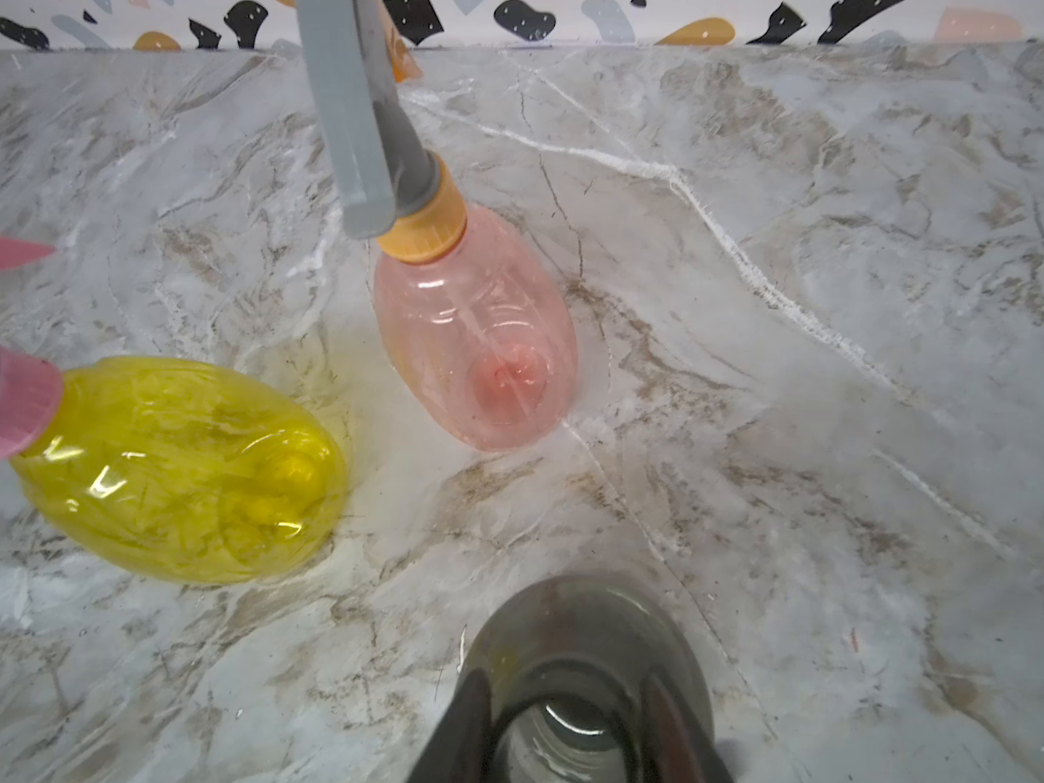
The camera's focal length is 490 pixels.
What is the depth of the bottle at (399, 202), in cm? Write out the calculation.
True size: about 17.1 cm
Edge pixels: (302, 42), (542, 435)
Size in pixels = sqrt((542 - 302)^2 + (435 - 42)^2) = 460 px
Depth = focal length * true size / size in pixels = 490 * 17.1 / 460 = 18.2 cm
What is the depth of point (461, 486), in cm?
25.9
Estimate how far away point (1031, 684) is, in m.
0.202
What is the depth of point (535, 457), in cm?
26.0
